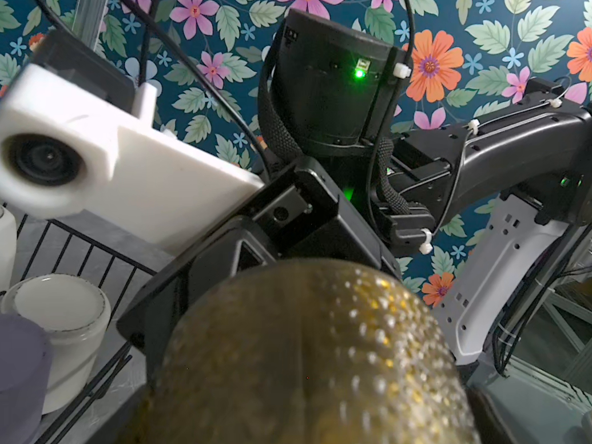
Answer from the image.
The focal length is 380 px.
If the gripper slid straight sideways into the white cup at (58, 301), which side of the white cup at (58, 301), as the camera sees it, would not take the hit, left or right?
Left
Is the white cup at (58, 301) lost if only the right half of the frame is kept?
Yes
